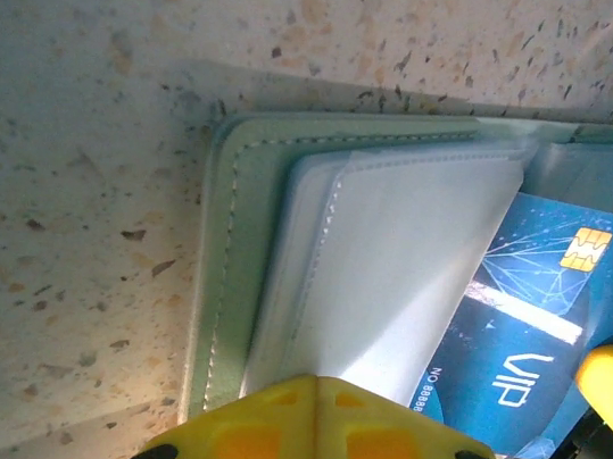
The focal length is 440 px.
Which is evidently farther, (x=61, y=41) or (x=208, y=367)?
(x=208, y=367)

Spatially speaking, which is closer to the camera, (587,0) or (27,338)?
(27,338)

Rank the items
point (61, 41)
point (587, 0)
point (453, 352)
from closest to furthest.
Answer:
point (61, 41), point (587, 0), point (453, 352)

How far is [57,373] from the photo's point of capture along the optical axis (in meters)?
0.066

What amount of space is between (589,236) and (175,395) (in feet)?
0.319

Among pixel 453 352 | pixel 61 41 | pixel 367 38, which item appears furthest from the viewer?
pixel 453 352

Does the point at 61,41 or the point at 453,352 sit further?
the point at 453,352

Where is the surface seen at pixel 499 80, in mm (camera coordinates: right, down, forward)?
(40, -31, 92)

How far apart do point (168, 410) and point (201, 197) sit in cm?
4.5

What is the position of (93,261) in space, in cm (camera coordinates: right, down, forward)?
(-2.9, 0.4, 6.0)

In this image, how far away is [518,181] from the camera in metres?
0.100

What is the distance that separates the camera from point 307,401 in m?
0.077

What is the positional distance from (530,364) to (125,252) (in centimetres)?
10.7

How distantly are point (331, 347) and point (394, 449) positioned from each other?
0.075ft

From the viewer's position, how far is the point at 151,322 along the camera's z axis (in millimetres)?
71

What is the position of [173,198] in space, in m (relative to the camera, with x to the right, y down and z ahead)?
(-0.019, -0.004, 0.063)

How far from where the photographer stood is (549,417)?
4.93 inches

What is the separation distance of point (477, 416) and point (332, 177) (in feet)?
0.314

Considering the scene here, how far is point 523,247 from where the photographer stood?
10.6cm

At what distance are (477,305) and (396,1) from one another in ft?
0.252

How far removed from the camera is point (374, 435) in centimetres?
6.9

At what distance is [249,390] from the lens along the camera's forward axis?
8.2cm

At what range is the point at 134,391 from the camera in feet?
0.249
